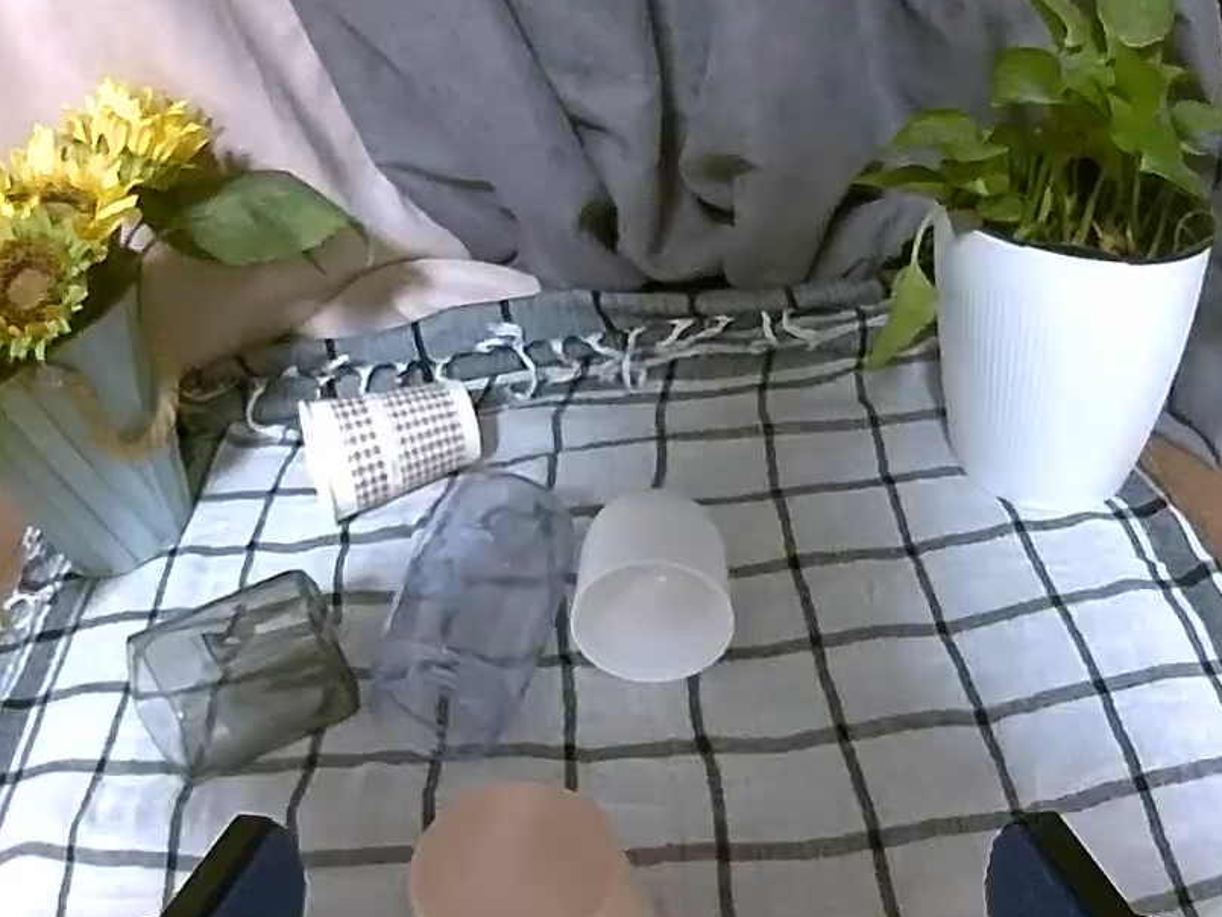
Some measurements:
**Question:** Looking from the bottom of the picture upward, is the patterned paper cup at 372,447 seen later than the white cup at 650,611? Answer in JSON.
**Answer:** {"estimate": "yes"}

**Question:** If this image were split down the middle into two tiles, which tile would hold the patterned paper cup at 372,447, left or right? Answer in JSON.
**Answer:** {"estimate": "left"}

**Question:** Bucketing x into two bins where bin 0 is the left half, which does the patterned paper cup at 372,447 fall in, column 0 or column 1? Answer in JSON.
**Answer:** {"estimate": "column 0"}

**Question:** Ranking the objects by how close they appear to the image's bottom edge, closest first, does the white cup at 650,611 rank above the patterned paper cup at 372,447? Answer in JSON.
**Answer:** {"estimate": "yes"}

